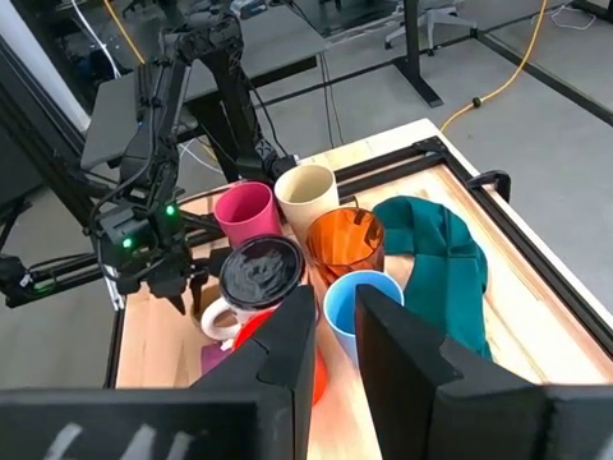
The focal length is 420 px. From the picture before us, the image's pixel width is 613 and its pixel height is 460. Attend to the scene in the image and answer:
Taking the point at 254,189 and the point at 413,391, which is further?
the point at 254,189

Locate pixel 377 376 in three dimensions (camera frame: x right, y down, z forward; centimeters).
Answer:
(1.4, 3.0, 8.4)

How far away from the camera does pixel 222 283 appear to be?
47.1 cm

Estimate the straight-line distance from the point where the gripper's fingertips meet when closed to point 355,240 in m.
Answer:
0.364

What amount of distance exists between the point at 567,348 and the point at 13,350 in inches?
90.01

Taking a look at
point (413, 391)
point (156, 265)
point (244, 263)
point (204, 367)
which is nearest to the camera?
point (413, 391)

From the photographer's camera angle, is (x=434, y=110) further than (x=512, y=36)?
No

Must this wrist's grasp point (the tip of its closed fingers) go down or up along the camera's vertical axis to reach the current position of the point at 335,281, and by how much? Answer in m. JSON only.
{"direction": "down", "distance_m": 0.038}

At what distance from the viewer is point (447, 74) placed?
2.803 metres

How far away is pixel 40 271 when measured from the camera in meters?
0.920

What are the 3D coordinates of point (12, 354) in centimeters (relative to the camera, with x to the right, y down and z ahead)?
(-140.9, 59.5, 193.3)

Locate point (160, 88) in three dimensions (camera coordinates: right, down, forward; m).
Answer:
(-0.204, -0.197, 0.572)

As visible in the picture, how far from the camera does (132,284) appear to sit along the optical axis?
594mm

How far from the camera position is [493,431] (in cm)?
4.4

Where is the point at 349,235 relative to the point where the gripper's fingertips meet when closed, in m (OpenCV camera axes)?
(0.040, -0.012, 0.367)

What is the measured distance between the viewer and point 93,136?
126.9cm

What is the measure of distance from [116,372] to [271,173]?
455mm

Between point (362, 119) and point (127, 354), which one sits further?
point (362, 119)

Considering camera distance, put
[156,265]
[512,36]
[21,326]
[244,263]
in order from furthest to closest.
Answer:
1. [512,36]
2. [21,326]
3. [156,265]
4. [244,263]

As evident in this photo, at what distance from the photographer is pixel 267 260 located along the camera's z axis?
18.69 inches

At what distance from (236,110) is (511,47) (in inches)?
111.03

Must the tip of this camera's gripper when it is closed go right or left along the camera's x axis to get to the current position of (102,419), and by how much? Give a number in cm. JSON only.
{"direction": "left", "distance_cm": 2.6}

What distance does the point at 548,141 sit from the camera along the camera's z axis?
213.0 cm

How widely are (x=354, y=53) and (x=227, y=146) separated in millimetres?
2492

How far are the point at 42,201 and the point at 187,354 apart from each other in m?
2.789

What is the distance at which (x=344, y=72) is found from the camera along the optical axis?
317.2cm

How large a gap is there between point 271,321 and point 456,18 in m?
3.600
